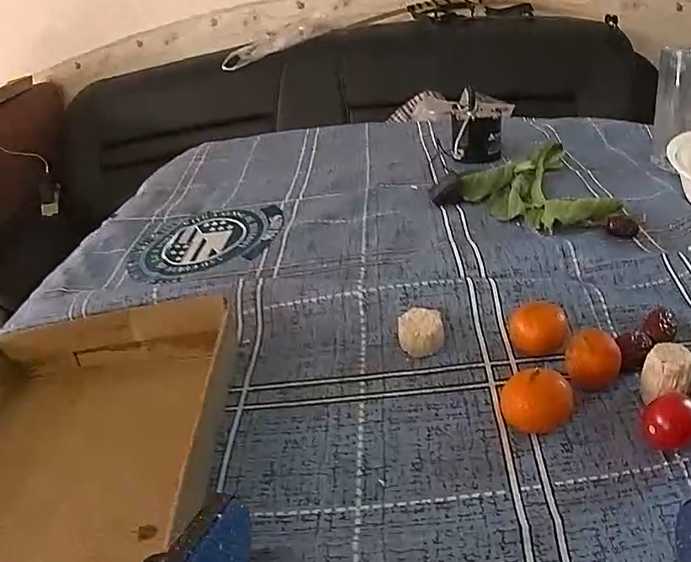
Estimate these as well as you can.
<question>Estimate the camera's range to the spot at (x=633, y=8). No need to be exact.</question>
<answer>Roughly 126 cm from the viewpoint.</answer>
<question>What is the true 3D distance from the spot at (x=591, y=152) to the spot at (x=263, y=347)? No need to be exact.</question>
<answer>They're about 46 cm apart.</answer>
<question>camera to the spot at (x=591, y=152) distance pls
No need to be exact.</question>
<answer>Roughly 57 cm.</answer>
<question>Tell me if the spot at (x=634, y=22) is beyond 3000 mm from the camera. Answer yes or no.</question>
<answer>no</answer>
